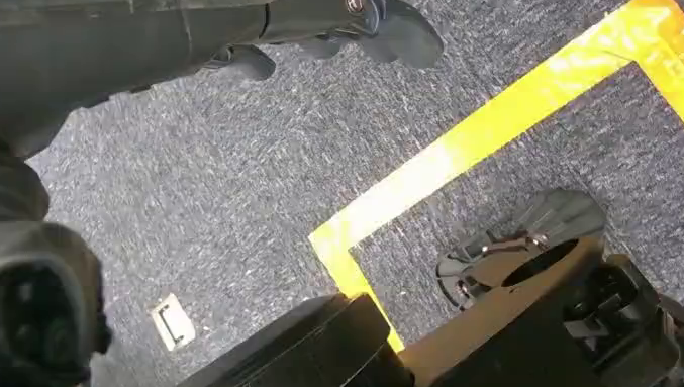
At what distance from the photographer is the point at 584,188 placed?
1.843 ft

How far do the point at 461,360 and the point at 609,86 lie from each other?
1.744ft

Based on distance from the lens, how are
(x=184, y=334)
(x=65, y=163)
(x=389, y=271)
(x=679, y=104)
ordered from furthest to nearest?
(x=65, y=163)
(x=184, y=334)
(x=389, y=271)
(x=679, y=104)

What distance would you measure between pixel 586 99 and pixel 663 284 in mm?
246

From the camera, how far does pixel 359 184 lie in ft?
2.438

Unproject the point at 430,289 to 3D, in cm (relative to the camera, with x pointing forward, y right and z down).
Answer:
(67.9, 13.9, 15.0)

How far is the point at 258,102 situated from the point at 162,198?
376 mm

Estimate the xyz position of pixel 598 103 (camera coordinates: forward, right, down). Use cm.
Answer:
(55.1, 32.8, -11.5)

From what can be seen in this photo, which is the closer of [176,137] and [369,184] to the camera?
[369,184]

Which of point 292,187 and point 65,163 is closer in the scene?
point 292,187

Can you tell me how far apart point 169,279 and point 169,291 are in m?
0.029

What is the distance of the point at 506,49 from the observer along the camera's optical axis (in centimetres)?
60.1

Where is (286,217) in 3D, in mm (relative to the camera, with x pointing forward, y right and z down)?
(832, -107, 46)

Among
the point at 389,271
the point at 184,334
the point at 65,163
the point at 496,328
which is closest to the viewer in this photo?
the point at 496,328

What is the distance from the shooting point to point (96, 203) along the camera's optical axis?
1218 millimetres

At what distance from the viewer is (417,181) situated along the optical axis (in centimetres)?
68.6

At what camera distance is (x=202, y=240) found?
37.98 inches

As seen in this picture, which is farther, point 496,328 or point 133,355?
point 133,355

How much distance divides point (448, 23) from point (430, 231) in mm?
316

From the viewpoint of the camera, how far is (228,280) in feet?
3.025

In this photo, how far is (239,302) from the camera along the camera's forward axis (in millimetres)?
906

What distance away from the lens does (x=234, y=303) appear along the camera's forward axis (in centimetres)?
91.4

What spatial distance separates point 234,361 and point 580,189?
559 mm
